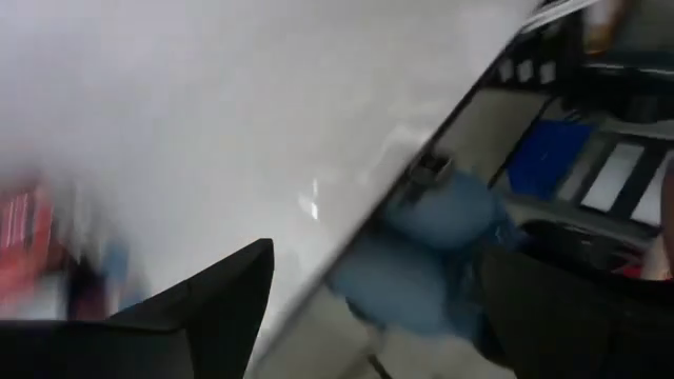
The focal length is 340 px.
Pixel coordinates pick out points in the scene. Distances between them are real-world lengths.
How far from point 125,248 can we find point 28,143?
0.097 meters

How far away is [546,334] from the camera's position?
0.074 m

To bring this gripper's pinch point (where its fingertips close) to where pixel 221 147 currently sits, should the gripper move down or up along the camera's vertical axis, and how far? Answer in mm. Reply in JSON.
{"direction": "up", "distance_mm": 58}

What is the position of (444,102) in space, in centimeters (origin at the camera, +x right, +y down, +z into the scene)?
(14.6, -12.6, 47.3)

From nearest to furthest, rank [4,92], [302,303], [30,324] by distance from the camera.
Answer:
[30,324] → [4,92] → [302,303]

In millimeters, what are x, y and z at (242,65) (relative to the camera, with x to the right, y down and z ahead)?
(-82, -108, 286)

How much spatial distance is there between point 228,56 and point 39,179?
0.158 m

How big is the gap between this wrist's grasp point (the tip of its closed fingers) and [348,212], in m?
0.307

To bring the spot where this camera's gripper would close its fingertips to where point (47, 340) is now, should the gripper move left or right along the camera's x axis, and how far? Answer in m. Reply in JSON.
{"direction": "left", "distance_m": 0.041}

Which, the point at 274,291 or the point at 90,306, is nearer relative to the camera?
the point at 90,306

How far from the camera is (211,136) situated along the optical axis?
28.7 cm

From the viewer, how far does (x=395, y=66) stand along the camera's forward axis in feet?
1.301

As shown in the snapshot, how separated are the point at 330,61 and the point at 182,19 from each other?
0.456ft

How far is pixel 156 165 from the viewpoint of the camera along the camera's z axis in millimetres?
266

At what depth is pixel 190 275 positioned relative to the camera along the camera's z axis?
31.0 cm

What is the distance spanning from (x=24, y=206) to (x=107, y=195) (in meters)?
0.046

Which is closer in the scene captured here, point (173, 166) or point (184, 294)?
point (184, 294)

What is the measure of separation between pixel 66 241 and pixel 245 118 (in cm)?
16.2

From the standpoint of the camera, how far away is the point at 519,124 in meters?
1.496

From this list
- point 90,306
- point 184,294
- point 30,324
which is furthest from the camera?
point 90,306

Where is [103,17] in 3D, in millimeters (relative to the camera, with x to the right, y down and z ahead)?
(-155, -115, 220)

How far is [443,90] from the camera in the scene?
46.4cm

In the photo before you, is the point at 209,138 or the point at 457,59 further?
the point at 457,59

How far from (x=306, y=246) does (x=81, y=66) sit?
258mm

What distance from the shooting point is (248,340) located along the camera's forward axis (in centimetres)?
8.5

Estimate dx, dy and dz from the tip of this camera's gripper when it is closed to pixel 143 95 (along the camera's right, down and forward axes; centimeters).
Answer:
(-15.4, -9.1, 13.8)

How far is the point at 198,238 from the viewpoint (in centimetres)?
30.5
